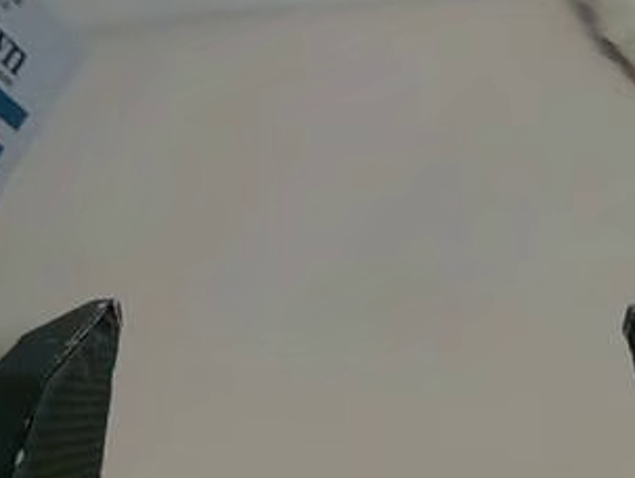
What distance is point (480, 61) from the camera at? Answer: Somewhere near 0.914 m.
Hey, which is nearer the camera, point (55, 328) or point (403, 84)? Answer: Point (55, 328), I think.
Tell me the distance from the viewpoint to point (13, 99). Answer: Looks like 0.293 m.
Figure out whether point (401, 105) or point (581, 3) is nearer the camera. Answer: Point (401, 105), I think.
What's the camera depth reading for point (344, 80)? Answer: That's 0.885 m.
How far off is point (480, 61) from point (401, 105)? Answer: That's roughly 0.125 m.
